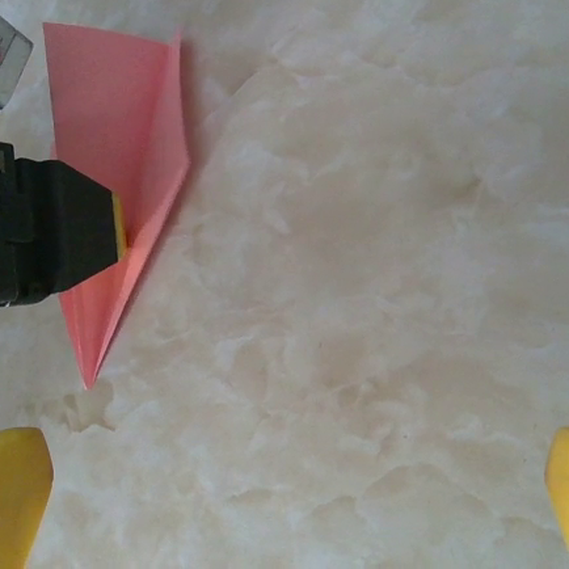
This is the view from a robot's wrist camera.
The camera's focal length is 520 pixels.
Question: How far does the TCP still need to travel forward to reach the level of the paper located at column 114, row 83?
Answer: 23.8cm

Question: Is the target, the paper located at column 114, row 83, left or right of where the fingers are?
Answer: Left

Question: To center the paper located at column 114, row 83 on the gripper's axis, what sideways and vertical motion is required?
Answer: Left 10.3cm / up 3.6cm

